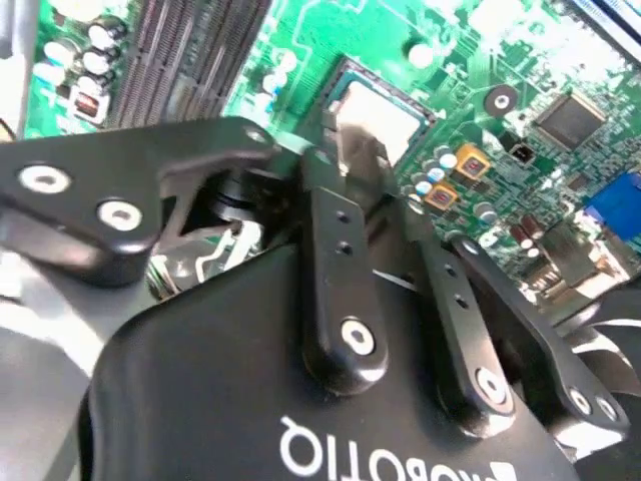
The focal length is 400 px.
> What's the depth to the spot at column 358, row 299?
3.0 in.
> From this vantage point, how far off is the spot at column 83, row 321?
2.6 in.
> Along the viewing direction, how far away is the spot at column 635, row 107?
5.8 in.
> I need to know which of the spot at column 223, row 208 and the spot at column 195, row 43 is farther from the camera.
The spot at column 195, row 43.
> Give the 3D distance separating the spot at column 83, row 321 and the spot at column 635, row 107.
7.5 in.
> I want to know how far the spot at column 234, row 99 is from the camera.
5.9 in.
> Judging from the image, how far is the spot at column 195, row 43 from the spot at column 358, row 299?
4.3 in.
